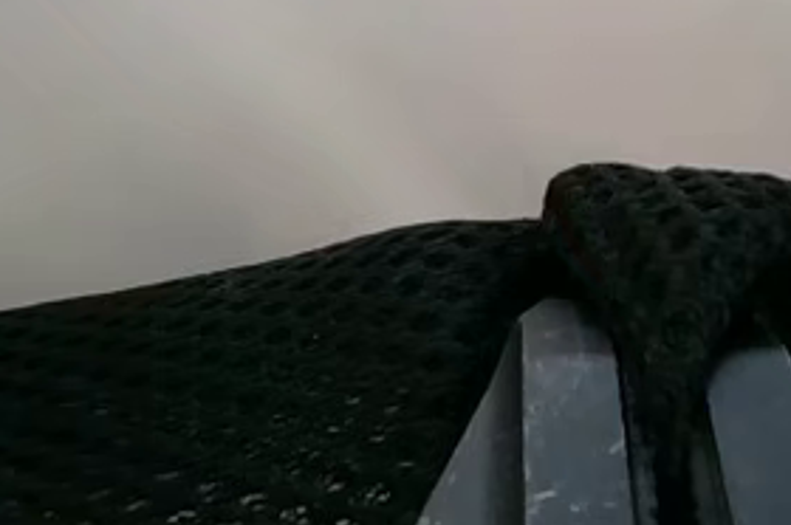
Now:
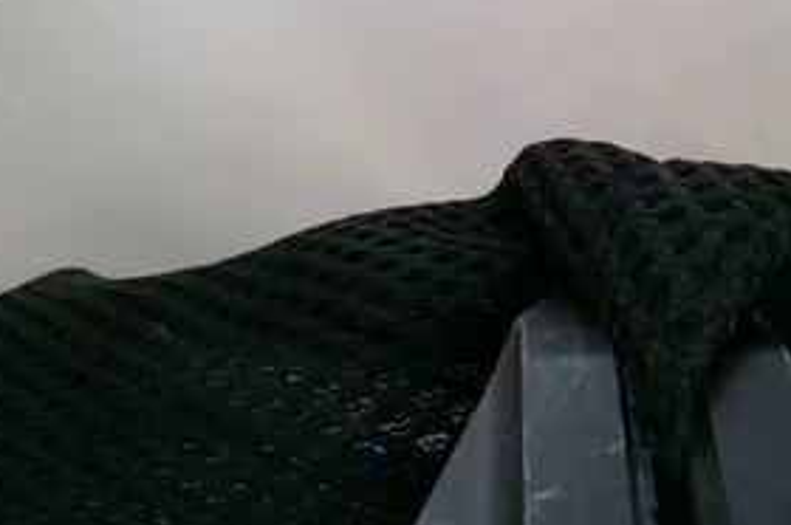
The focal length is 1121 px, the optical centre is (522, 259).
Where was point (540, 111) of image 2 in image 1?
[551, 143]
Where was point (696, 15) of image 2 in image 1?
[728, 65]
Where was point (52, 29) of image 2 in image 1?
out of view
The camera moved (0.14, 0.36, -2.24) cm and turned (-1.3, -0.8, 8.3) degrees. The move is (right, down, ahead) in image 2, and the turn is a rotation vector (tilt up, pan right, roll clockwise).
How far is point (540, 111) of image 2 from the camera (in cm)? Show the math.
Same point in image 1: (551, 143)
Lens distortion: small
Corrected for the turn = (551, 143) rotated by (1.3, 0.8, -8.3) degrees = (548, 113)
Shift in x = 548 - 540 = 8 px, too small to triangulate
Estimated depth: about 28.0 cm
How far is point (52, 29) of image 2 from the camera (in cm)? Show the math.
Same point in image 1: out of view, so can't triangulate
Estimated depth: about 24.1 cm
